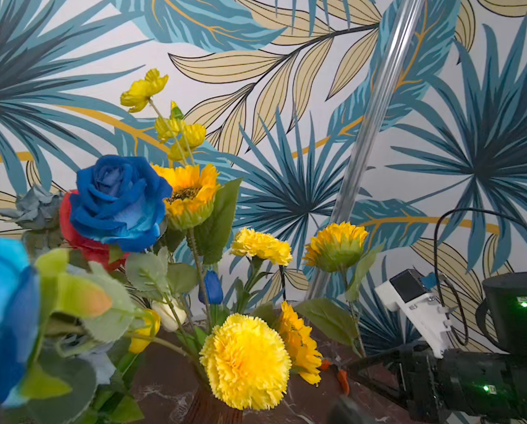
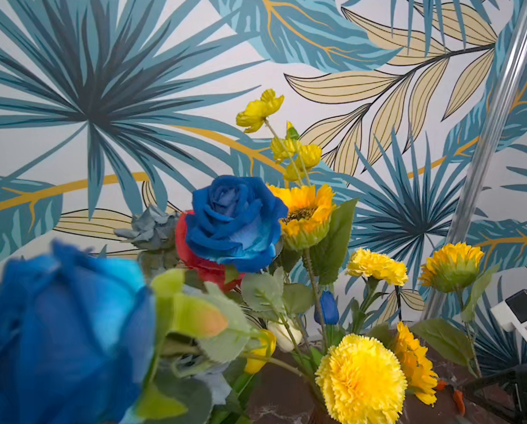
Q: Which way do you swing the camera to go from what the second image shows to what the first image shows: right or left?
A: Right
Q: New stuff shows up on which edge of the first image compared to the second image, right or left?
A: Right
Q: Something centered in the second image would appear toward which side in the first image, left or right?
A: Left
